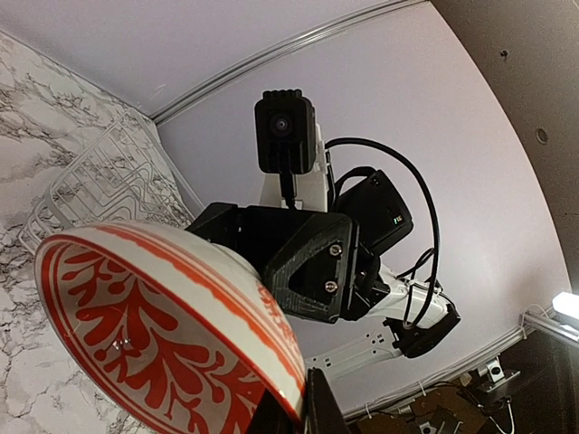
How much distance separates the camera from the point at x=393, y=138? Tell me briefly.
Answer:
The point at x=393, y=138 appears at a camera distance of 29.5 inches.
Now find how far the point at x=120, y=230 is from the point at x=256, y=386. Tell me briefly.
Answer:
A string stretched from the point at x=256, y=386 to the point at x=120, y=230 would measure 3.0 inches.
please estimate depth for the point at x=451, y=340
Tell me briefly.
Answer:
From where the picture was taken, the point at x=451, y=340 is about 28.1 inches away.
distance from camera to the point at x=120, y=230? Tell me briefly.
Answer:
The estimated depth of the point at x=120, y=230 from the camera is 2.8 inches.
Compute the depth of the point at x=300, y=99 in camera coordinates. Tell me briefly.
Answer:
The point at x=300, y=99 is at a depth of 7.0 inches.
